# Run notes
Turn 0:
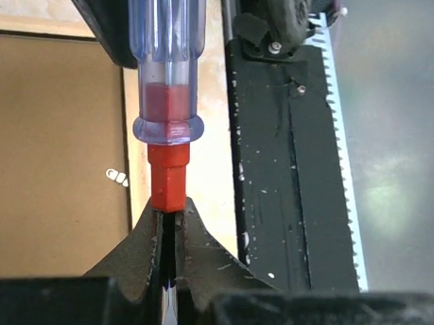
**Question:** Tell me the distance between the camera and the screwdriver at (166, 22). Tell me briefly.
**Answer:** Depth: 4.0 inches.

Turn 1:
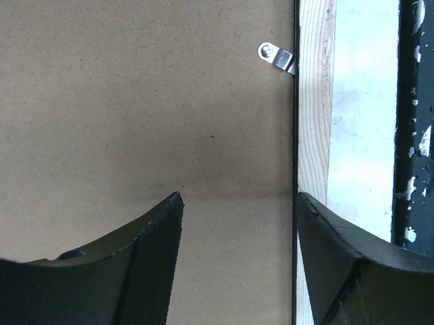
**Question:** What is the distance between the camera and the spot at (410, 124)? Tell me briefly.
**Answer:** Around 5.9 inches.

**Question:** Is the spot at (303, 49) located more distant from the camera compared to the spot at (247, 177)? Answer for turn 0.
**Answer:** yep

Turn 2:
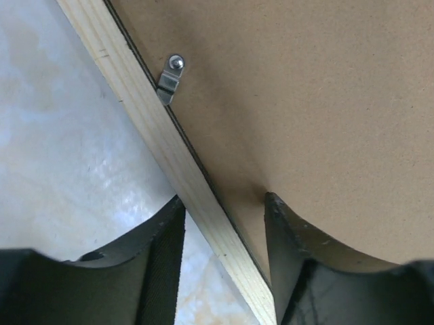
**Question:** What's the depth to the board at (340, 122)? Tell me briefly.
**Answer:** It's roughly 5.7 inches from the lens.

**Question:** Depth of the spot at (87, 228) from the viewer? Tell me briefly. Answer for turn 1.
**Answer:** Somewhere near 7.2 inches.

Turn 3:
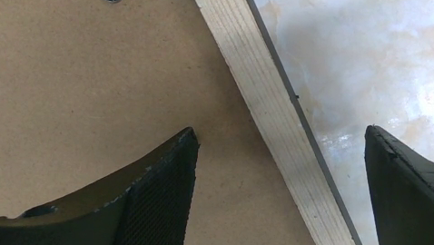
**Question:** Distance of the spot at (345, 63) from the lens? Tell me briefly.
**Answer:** Its depth is about 5.8 inches.

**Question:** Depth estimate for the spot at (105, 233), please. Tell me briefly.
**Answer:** About 3.0 inches from the camera.

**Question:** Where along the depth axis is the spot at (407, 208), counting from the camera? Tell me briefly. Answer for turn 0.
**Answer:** 18.3 inches from the camera.

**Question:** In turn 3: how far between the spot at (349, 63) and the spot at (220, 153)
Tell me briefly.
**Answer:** roughly 2.5 inches

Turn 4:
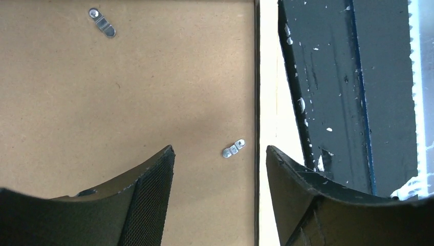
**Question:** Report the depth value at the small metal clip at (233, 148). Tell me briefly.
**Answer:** About 7.9 inches.

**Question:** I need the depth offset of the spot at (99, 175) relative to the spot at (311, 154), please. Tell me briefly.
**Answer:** Just about -1.4 inches.

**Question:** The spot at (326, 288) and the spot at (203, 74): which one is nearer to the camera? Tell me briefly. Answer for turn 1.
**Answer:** Closer: the spot at (326, 288)

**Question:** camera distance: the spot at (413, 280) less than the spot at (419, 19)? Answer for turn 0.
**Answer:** yep

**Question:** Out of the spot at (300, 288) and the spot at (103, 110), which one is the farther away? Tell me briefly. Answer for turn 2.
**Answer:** The spot at (103, 110).

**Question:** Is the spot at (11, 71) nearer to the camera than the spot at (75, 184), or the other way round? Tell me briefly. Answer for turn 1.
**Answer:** The spot at (11, 71) is nearer.

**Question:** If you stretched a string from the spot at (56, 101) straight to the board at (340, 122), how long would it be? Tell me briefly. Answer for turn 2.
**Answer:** That's roughly 5.4 inches.

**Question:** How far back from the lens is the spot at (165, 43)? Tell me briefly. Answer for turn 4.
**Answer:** 6.7 inches from the camera.

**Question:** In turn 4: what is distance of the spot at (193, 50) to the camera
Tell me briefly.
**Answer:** Roughly 7.0 inches.

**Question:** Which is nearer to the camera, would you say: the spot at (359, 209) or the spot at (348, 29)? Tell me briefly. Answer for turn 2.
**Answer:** The spot at (348, 29), it seems.

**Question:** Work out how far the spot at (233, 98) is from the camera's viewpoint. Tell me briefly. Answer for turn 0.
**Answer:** Looks like 16.6 inches.

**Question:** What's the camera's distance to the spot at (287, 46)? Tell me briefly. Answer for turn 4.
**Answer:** The depth is 7.6 inches.

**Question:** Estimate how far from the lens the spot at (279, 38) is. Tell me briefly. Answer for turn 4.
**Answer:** Approximately 7.5 inches.

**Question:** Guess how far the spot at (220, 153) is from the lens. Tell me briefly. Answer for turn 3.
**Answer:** I'd estimate 6.4 inches.

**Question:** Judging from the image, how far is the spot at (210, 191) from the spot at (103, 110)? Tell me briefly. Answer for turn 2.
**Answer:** 2.5 inches or so.

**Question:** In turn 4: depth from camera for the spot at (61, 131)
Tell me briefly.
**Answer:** The depth is 6.7 inches.

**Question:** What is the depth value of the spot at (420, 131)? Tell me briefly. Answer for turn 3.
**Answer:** 6.0 inches from the camera.

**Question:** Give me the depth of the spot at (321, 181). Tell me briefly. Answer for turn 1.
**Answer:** Approximately 6.2 inches.

